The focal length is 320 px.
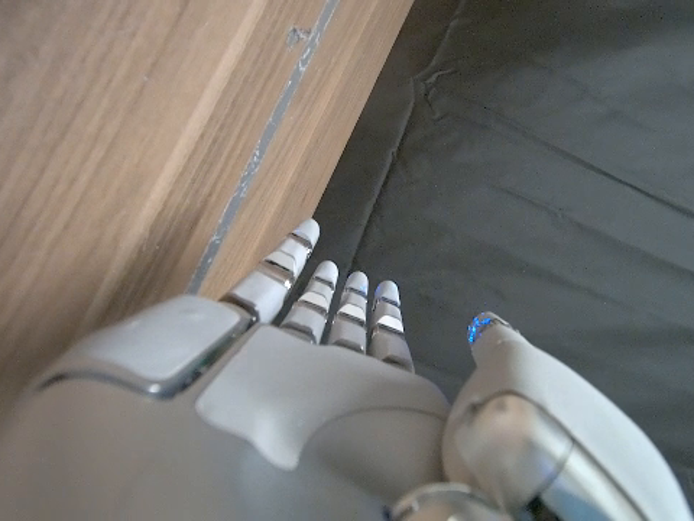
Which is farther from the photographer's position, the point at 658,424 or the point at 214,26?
the point at 658,424

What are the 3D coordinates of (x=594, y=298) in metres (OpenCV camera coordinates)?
(0.413, 0.059, 0.504)

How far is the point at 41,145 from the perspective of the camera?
0.373 ft

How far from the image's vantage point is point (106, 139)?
0.135 m

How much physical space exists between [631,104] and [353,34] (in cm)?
49.2

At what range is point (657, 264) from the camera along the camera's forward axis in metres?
0.501

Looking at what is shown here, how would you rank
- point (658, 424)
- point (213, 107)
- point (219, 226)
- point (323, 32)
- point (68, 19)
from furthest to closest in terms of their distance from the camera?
point (658, 424) > point (323, 32) > point (219, 226) > point (213, 107) > point (68, 19)

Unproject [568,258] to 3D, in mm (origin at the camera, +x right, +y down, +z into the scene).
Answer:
(368, -3, 507)

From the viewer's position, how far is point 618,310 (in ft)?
1.648

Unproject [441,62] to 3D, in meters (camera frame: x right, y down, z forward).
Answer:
(0.158, -0.300, 0.529)

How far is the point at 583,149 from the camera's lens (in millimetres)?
511

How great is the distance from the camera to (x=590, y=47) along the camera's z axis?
1.701ft

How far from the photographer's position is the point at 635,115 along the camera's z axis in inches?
20.05

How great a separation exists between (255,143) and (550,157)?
0.488m

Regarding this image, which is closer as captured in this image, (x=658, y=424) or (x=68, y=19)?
(x=68, y=19)

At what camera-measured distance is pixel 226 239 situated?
0.270 meters

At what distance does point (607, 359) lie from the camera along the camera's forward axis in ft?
1.647

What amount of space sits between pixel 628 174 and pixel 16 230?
0.708 m

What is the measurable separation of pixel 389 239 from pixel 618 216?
0.382 metres

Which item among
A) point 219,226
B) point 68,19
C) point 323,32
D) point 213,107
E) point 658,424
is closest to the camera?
point 68,19

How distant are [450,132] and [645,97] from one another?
33.3 cm

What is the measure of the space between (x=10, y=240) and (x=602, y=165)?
67.8 centimetres
